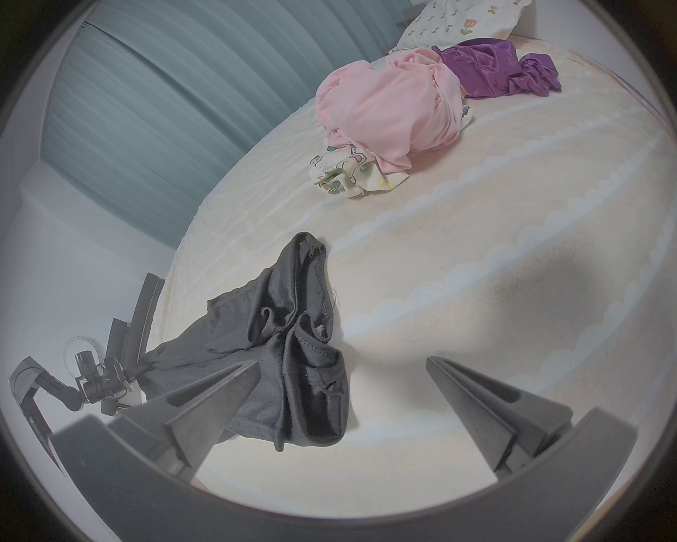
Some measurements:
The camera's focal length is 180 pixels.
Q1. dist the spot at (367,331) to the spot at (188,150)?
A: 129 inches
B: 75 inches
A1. B

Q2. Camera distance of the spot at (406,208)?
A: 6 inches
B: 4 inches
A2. A

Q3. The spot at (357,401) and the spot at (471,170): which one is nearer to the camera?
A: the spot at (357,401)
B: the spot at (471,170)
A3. A

